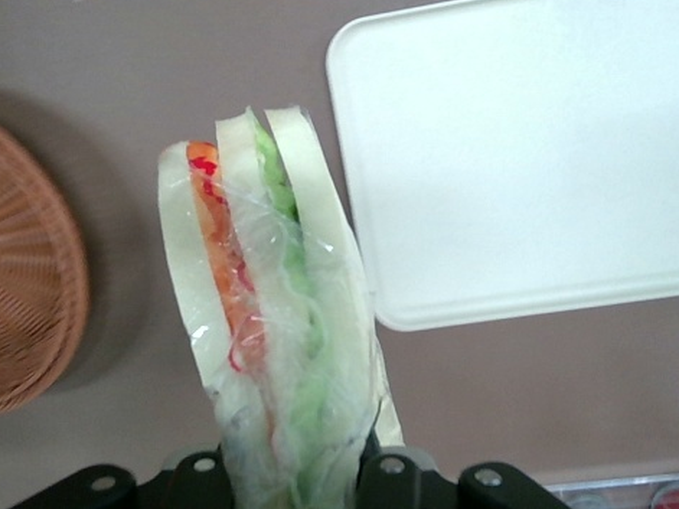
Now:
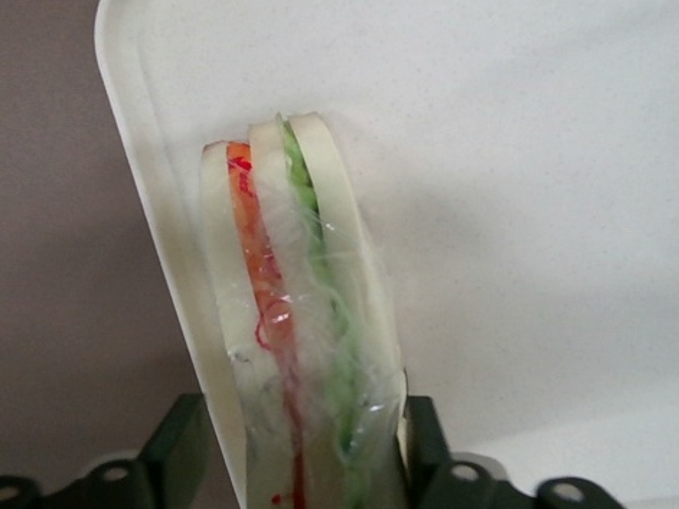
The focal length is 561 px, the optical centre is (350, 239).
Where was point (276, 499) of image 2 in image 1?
moved
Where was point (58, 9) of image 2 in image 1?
[307, 38]
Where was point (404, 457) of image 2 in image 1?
on the gripper
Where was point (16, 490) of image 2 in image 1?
on the gripper
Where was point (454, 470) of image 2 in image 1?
on the gripper
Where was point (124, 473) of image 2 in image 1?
on the gripper
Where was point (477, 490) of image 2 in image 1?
on the gripper
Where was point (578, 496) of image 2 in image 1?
on the gripper
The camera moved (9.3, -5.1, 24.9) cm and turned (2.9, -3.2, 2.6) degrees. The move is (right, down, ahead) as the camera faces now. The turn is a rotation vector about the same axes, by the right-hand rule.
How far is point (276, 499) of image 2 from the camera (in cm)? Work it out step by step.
Same point in image 1: it moved, so can't triangulate
Depth by eye ≈ 13.5 cm
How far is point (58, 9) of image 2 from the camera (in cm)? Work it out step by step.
Same point in image 1: (307, 38)
Lens distortion: small
Corrected for the turn = (307, 38) rotated by (-2.9, 3.2, -2.6) degrees = (331, 71)
Shift in x = 331 - 58 = 273 px
Pixels from centre = 331 - 350 = -19 px
Depth = (focal length * move right - pixels from centre * move ahead) / shift = (561 * 9.3 - (-19) * 24.9) / 273 = (5217.3 - (-473.1)) / 273 = 5690.4 / 273 = 20.8 cm
